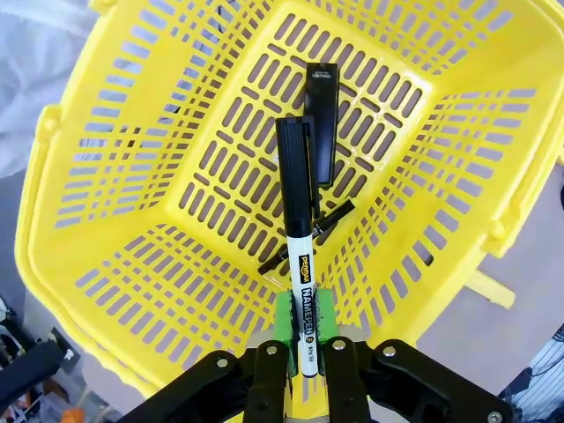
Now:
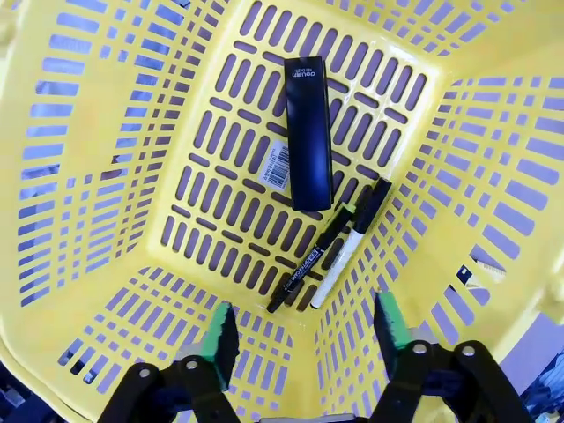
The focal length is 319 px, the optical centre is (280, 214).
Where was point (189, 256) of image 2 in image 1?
[201, 220]
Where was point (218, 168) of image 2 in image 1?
[239, 146]
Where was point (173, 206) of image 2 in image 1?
[195, 174]
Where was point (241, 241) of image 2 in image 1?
[250, 211]
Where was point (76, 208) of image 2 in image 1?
[121, 152]
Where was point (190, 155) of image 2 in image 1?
[218, 132]
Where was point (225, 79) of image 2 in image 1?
[256, 73]
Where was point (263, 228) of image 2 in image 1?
[271, 202]
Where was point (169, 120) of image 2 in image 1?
[207, 99]
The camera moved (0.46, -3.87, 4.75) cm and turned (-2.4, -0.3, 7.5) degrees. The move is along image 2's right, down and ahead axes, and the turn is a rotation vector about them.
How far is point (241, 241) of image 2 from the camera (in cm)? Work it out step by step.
Same point in image 1: (250, 211)
Lens distortion: small
With the camera's turn undone = (250, 211) rotated by (2.4, 0.3, -7.5) degrees = (251, 202)
Parallax in y = 202 - 241 = -39 px
Pixels from centre = 202 - 214 = -12 px
Depth = (focal length × move down - pixels from centre × move ahead) / parallax = (319 × (-3.87) - (-12) × 4.75) / (-39) = (-1234.53 - (-57)) / (-39) = -1177.53 / (-39) = 30.2 cm
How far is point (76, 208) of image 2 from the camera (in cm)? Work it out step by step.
Same point in image 1: (121, 152)
Lens distortion: too large to triangulate
Estimated depth ≈ 18.4 cm
